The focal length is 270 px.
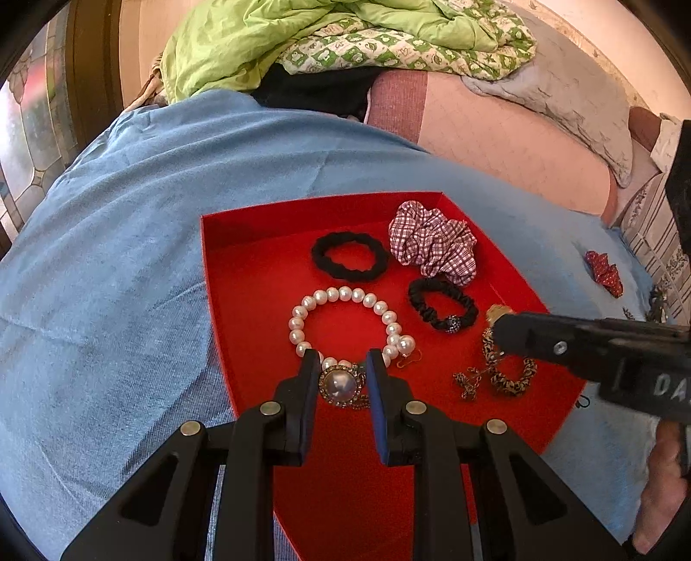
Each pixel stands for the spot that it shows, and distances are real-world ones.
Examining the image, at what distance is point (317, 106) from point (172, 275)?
46.0 centimetres

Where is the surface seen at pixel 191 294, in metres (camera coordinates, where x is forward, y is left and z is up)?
(0.167, 0.108, -0.005)

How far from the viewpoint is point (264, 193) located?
258mm

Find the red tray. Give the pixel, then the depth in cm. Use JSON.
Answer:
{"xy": [225, 268], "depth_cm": 18.3}

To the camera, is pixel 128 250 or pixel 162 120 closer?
pixel 128 250

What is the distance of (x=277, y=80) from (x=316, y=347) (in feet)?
1.767

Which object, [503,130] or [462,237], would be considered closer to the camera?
[462,237]

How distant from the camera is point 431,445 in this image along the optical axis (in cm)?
6.1

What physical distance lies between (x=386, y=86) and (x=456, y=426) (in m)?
0.569

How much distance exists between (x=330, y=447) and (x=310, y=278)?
0.384 ft

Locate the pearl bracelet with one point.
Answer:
(346, 322)

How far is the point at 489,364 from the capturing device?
165 mm

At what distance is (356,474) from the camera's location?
0.383 ft

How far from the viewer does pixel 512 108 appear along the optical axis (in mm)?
393

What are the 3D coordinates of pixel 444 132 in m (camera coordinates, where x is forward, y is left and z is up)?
(0.441, -0.204, 0.315)

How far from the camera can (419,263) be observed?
0.698 feet

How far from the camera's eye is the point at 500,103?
392 mm

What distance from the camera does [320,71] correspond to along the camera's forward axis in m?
0.399
